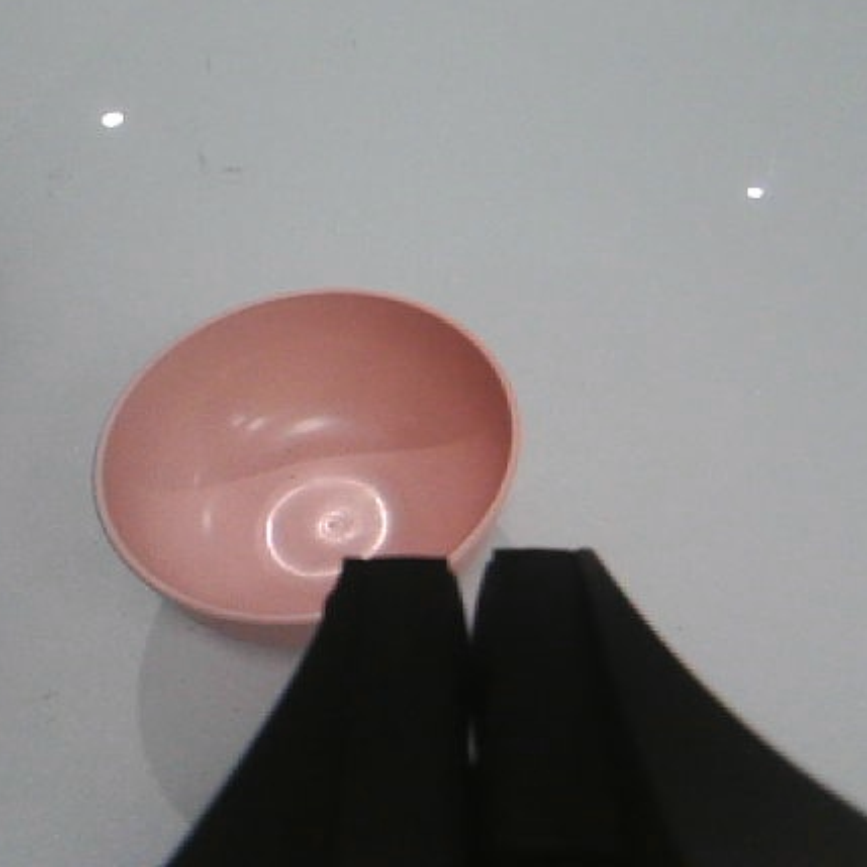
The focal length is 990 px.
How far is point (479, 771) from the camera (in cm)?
8.3
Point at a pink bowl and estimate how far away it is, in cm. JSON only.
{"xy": [312, 431], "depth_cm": 37.2}
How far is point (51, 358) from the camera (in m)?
0.431
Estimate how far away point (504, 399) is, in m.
0.323
